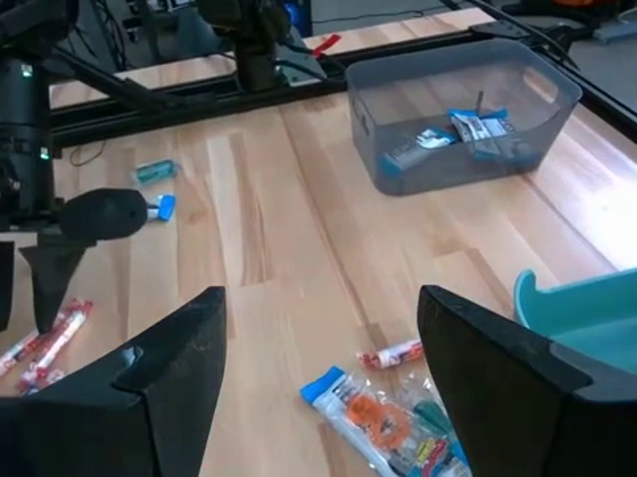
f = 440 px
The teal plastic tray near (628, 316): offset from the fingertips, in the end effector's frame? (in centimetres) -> right 23.1cm, down 10.9cm, forward 17.5cm
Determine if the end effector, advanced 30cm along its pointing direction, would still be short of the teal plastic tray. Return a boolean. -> false
